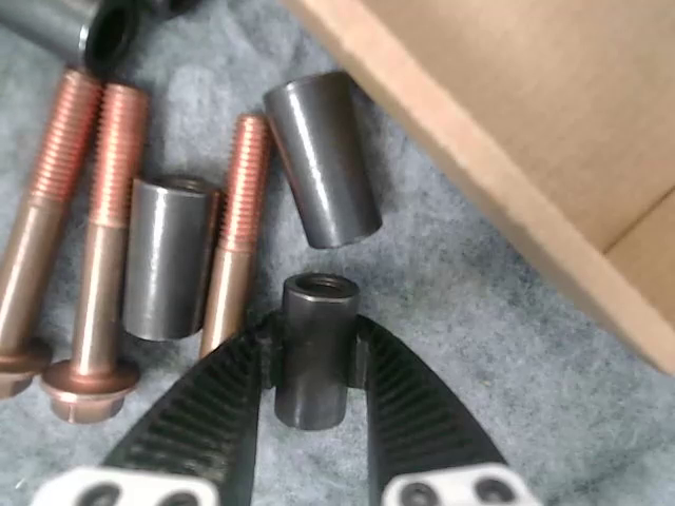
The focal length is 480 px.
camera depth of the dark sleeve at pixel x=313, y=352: 112mm
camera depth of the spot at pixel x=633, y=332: 85mm
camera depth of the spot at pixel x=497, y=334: 135mm
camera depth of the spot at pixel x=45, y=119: 115mm
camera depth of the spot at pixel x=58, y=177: 111mm
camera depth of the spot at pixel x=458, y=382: 139mm
